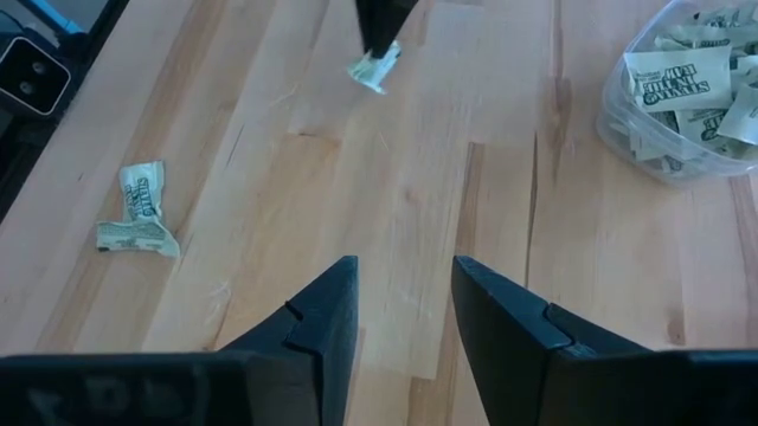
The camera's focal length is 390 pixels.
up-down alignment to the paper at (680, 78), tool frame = Up: 5 centimetres
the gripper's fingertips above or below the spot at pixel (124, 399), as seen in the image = Above
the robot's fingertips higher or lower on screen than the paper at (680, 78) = Lower
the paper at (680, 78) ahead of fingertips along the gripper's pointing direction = 13 centimetres
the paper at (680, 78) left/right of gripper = Right
